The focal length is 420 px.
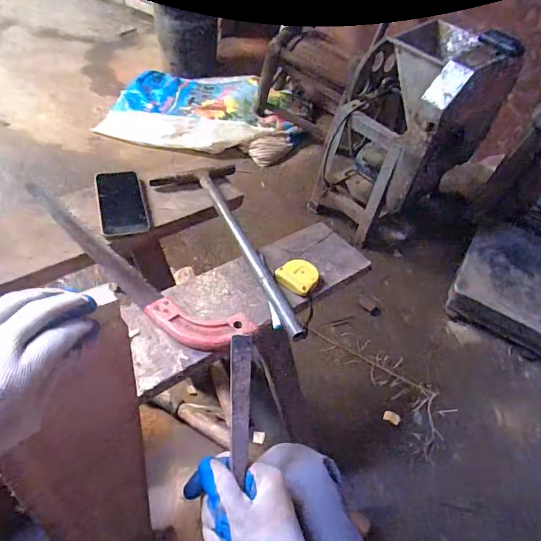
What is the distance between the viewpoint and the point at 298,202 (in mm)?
1530

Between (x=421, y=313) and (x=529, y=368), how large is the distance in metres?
0.313

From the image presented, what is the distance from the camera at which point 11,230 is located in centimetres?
65.5

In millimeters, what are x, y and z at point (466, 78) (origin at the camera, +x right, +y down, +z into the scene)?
(468, -459, 1010)

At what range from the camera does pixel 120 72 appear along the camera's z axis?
209.6 centimetres

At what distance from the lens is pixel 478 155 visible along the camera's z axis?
155.7 cm

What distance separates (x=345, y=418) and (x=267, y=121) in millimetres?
1189

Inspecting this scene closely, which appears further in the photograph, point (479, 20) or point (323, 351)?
point (479, 20)

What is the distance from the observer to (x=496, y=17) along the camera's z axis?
1590 mm

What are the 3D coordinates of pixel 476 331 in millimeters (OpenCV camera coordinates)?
(590, 175, 1214)

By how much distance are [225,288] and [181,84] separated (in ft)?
5.319

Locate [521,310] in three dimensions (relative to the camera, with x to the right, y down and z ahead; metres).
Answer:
(0.685, 0.110, 1.155)

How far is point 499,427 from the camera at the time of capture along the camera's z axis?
1.045 meters

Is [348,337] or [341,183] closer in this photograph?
[348,337]

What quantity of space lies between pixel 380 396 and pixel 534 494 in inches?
16.48

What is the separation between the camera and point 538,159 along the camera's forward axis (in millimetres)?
1421

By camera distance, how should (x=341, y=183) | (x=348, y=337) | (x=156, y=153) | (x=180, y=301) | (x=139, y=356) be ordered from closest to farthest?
(x=139, y=356), (x=180, y=301), (x=348, y=337), (x=341, y=183), (x=156, y=153)

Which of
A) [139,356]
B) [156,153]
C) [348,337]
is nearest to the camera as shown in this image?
[139,356]

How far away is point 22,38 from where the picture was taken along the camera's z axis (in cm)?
225.6

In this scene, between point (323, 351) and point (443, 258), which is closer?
point (323, 351)

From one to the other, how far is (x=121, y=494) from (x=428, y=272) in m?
1.023

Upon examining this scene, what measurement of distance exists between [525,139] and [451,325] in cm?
74.7

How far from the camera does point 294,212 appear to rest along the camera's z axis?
1.527 m
